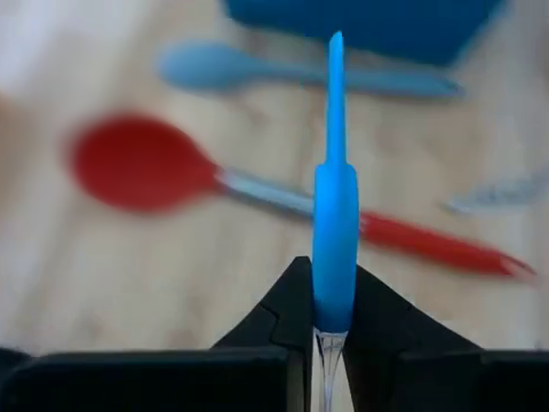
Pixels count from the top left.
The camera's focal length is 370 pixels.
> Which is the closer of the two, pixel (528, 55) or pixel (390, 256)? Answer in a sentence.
Out of pixel (528, 55) and pixel (390, 256), closest to the camera is pixel (390, 256).
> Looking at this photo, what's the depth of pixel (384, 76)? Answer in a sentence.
Seen from the camera, pixel (384, 76) lies at a depth of 13.4 inches.
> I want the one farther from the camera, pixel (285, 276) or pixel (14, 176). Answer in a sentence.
Depth comparison of pixel (285, 276) and pixel (14, 176): the farther is pixel (14, 176).
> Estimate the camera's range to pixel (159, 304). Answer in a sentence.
Along the camera's viewing axis, pixel (159, 304) is 10.3 inches out.
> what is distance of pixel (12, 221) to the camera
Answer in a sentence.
From where the picture was taken, pixel (12, 221) is about 11.3 inches away.
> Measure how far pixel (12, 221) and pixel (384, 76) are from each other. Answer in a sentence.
Between pixel (12, 221) and pixel (384, 76), the distance is 13.1 inches.
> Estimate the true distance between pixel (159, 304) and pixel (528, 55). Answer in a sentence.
The segment joining pixel (159, 304) and pixel (528, 55) has a length of 16.3 inches.
